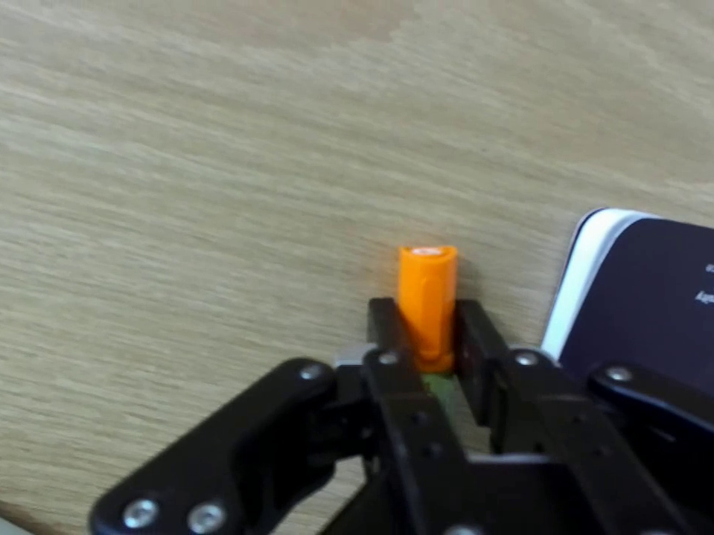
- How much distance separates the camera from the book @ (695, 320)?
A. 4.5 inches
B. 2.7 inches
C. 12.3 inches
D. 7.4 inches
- D
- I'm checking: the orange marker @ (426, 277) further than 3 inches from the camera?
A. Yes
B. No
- A
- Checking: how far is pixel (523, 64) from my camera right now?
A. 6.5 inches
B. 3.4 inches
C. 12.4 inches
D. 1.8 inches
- A
